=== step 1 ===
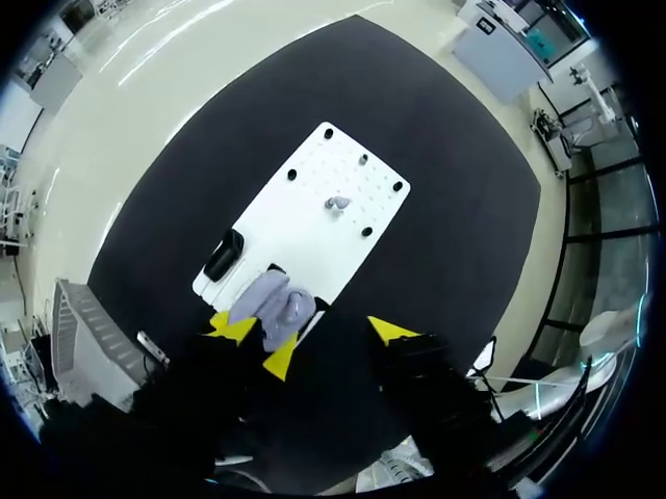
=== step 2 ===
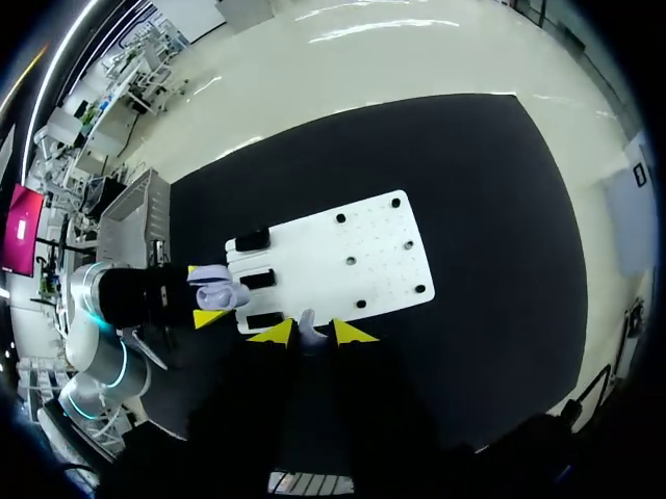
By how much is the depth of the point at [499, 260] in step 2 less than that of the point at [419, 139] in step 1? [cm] 6.5 cm
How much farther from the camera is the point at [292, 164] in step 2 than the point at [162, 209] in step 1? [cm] 9.7 cm
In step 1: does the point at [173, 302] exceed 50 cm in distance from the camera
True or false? False
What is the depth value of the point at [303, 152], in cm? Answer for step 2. 35.2 cm
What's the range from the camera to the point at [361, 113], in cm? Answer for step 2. 34.1 cm
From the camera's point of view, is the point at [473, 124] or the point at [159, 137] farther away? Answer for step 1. The point at [473, 124]
